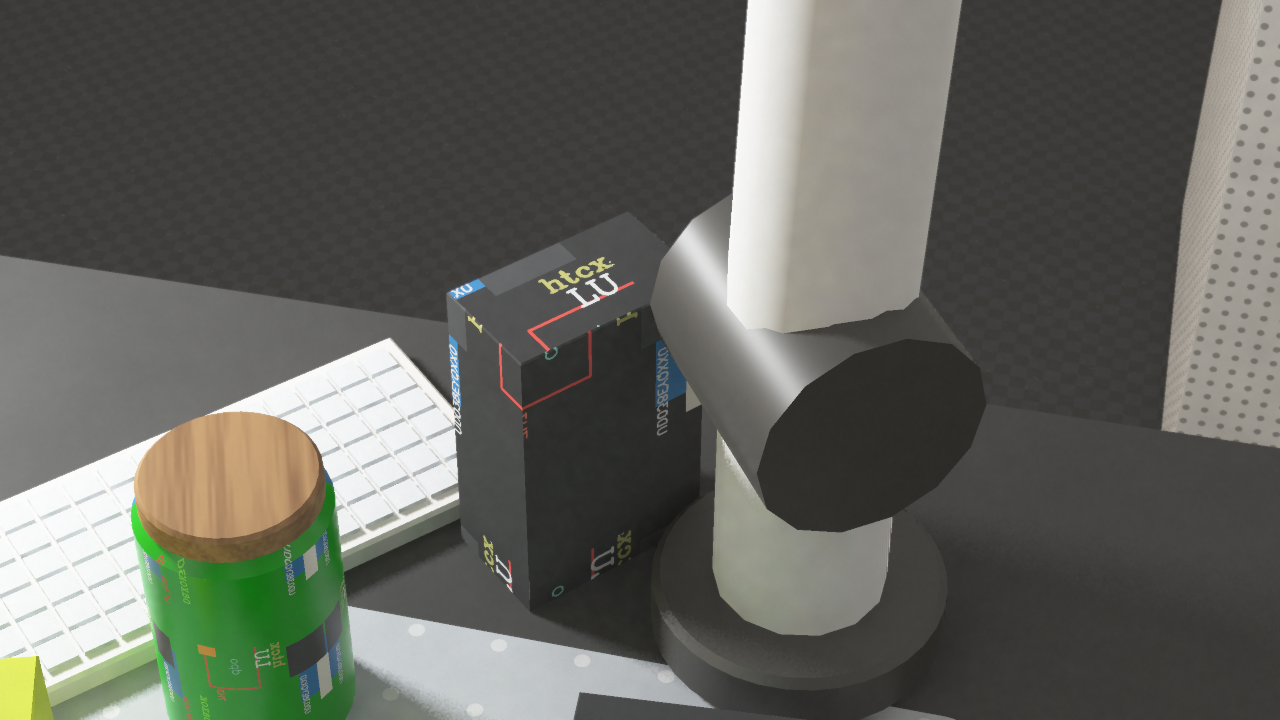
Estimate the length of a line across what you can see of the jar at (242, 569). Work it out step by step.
Physical size ≈ 8.7 cm
Opposite edges: (142, 581), (342, 559)
Apparent size = √((342 - 142)² + (581 - 559)²) = 201 px
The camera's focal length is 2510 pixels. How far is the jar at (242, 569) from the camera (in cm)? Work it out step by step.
Distance from the camera = focal length · physical size / apparent size = 2510 · 8.7 / 201 = 108.6 cm
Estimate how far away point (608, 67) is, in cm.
313.0
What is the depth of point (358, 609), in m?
1.23
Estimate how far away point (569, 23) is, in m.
3.20
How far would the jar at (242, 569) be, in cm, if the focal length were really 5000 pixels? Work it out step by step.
Distance from the camera = focal length · physical size / apparent size = 5000 · 8.7 / 201 = 216.4 cm
